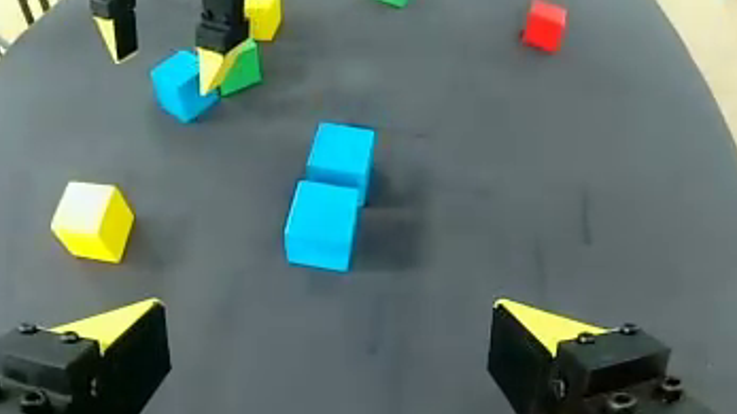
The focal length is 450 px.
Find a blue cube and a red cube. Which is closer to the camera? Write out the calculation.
Blue cube: pixel (323, 213), depth ≈ 20.1 cm
Red cube: pixel (546, 22), depth ≈ 32.9 cm
Comparison: 20.1 < 32.9
Answer: blue cube
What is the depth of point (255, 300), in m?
0.201
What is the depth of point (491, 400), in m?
0.170
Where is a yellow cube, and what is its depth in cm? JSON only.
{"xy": [92, 219], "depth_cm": 19.1}
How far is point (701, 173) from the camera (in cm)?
25.9
